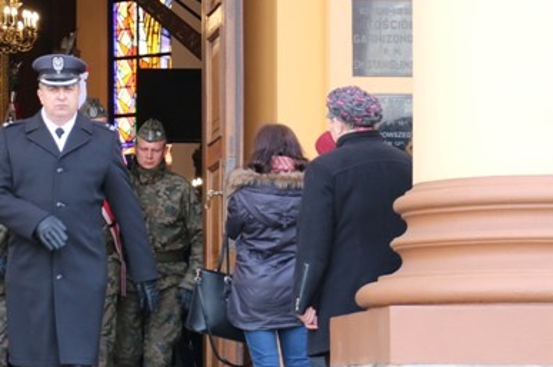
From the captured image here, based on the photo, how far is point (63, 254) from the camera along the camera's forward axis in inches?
373

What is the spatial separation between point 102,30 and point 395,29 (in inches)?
559

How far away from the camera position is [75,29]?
2528 cm

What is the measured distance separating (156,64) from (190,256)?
12008 mm

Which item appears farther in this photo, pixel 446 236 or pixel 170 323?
pixel 170 323

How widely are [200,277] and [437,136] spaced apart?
3391 mm

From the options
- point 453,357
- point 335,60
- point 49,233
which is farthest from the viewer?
point 335,60

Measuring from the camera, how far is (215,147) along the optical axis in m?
12.1

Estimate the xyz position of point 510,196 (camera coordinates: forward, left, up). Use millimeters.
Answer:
(7514, -786, -43)

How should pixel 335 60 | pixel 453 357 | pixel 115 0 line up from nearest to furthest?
pixel 453 357
pixel 335 60
pixel 115 0

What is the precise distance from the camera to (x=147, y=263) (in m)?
9.68

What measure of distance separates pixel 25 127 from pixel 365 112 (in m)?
1.46

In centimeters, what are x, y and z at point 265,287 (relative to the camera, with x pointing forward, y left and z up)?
(1052, 5, -49)

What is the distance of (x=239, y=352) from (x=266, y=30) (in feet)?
5.75

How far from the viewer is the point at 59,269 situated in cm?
946

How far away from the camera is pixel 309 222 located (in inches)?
368

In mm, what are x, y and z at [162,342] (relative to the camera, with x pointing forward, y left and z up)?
(12826, 653, -906)

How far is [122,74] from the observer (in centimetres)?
2530

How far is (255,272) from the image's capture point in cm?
1058

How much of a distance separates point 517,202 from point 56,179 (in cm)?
269

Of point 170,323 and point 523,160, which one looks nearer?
point 523,160

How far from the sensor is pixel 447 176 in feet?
25.4

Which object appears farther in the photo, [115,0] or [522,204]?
[115,0]
